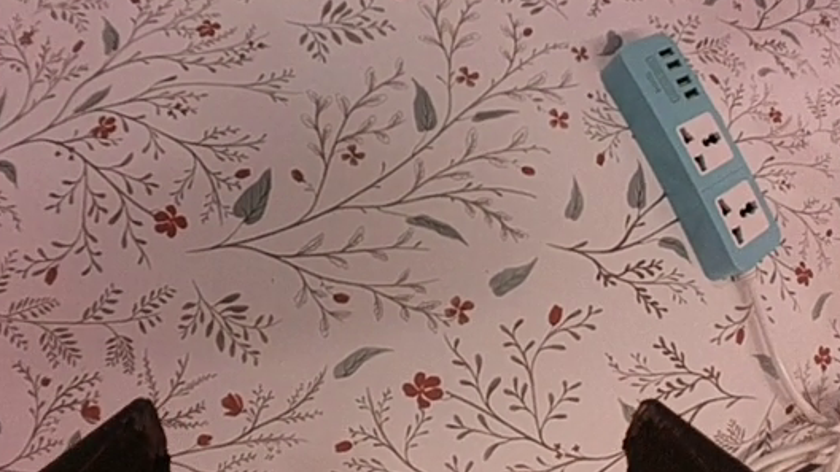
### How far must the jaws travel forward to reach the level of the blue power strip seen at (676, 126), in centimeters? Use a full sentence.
The axial distance from the jaws to the blue power strip seen at (676, 126) is 21.7 cm.

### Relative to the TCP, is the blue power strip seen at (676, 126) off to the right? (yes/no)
Yes.

